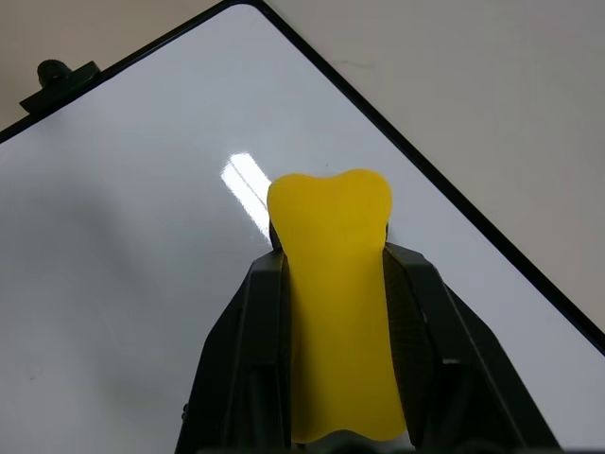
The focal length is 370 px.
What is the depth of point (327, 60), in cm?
15.3
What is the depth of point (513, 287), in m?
0.12
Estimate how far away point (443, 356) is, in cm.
6.2
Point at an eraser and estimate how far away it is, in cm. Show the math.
Pixel: (336, 304)
Edge pixels: (328, 177), (344, 429)
Span in pixels = sqrt((344 - 328)^2 + (429 - 177)^2) = 253 px
Real span ≈ 6.2 cm
Depth = focal length * real span / span in pixels = 370 * 6.2 / 253 = 9.1 cm
